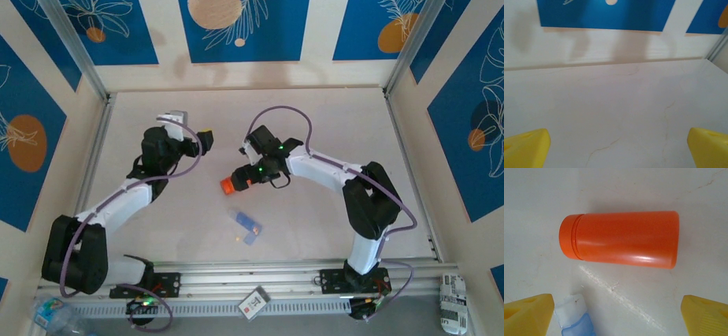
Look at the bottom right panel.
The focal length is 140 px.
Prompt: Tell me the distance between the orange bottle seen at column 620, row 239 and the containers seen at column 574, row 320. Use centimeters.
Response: 12.0cm.

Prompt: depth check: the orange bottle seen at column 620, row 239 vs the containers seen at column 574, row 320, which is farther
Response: The containers.

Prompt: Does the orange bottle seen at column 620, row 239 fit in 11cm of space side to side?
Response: Yes.

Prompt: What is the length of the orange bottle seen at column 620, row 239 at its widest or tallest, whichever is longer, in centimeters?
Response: 10.2cm.

